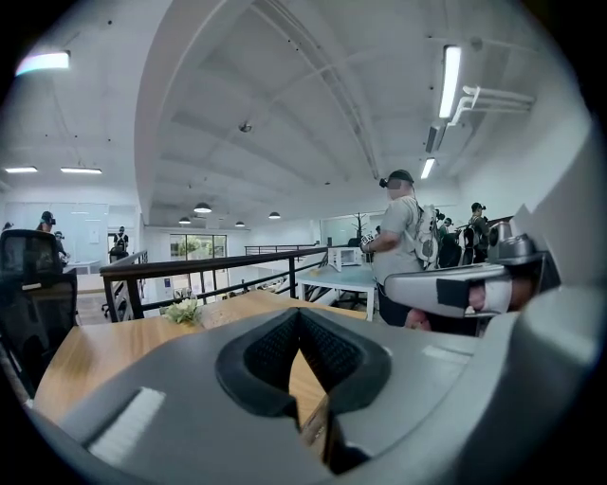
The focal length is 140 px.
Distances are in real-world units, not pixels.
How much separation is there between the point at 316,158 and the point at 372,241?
3.93m

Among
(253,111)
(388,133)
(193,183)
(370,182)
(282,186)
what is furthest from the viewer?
(282,186)

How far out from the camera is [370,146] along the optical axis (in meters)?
2.90

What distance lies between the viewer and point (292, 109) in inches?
87.01

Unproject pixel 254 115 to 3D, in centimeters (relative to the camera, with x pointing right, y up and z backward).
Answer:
(-91.9, 252.3, -226.2)

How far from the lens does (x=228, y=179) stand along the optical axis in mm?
4665

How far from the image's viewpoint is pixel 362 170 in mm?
4764

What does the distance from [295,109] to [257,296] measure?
3212 mm

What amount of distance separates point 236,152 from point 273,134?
48.51 inches

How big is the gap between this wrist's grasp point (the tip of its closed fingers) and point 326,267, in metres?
1.88

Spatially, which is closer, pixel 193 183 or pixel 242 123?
pixel 242 123

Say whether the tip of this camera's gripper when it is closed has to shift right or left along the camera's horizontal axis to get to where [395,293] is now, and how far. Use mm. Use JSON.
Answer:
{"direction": "right", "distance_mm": 74}

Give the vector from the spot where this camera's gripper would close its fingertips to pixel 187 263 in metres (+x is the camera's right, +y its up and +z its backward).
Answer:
(-0.709, -0.094, -0.639)

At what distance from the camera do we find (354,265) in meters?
1.92

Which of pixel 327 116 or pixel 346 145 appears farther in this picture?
pixel 346 145

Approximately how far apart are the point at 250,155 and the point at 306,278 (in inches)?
154.48

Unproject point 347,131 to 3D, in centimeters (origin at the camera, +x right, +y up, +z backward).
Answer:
(111.0, 257.8, -280.9)

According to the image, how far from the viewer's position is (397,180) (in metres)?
1.03

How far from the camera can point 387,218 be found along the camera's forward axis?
92.3 centimetres

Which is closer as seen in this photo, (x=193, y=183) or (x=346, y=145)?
(x=346, y=145)

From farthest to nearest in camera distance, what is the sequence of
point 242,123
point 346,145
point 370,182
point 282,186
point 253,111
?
point 282,186 > point 370,182 > point 346,145 > point 253,111 > point 242,123

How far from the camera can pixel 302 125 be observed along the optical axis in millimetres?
2686

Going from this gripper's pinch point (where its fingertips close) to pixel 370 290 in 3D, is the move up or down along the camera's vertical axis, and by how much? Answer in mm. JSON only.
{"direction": "down", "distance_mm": 354}

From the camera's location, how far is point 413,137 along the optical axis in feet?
8.20

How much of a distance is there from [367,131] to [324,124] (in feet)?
3.07

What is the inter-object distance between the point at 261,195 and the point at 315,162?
3373mm

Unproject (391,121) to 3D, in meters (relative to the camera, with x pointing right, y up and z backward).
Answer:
(1.897, 2.488, -2.182)
